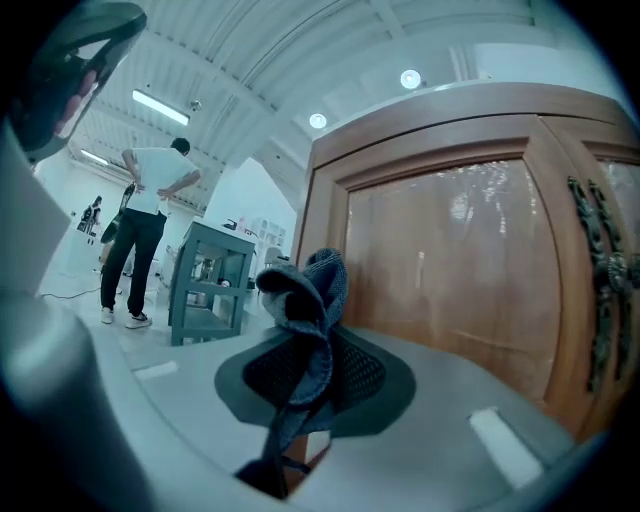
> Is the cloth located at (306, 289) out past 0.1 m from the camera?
No.
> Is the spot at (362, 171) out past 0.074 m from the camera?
Yes.
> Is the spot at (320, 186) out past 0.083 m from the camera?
Yes.
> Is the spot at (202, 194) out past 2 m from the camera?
Yes.
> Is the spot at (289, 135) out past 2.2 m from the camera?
Yes.
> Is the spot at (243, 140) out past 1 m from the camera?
Yes.
